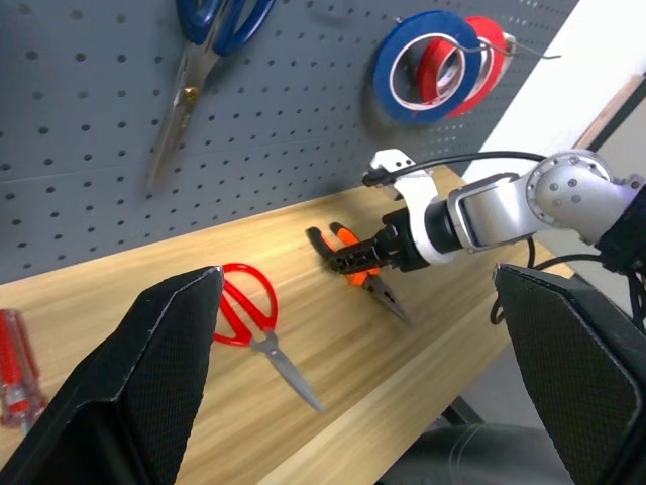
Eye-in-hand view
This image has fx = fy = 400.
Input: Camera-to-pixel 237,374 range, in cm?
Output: About 33.5 centimetres from the camera.
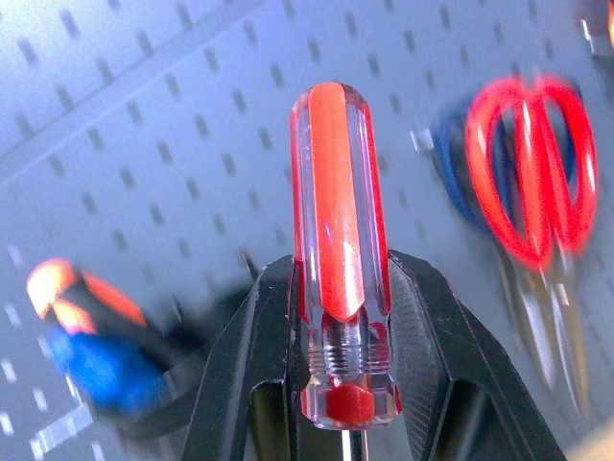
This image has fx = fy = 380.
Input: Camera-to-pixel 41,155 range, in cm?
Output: About 21.3 centimetres from the camera.
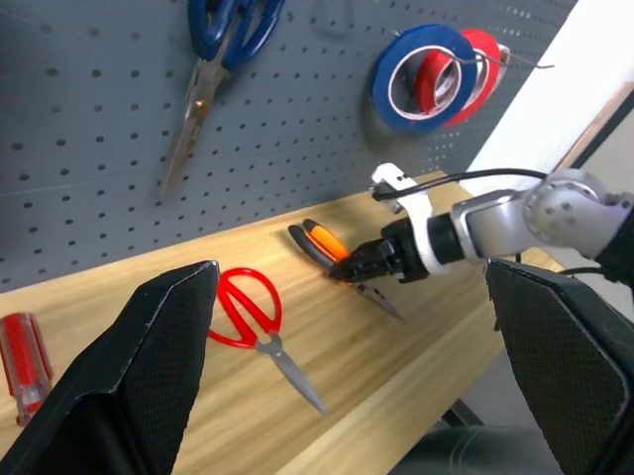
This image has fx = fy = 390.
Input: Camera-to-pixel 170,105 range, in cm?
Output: About 29.7 centimetres from the camera.
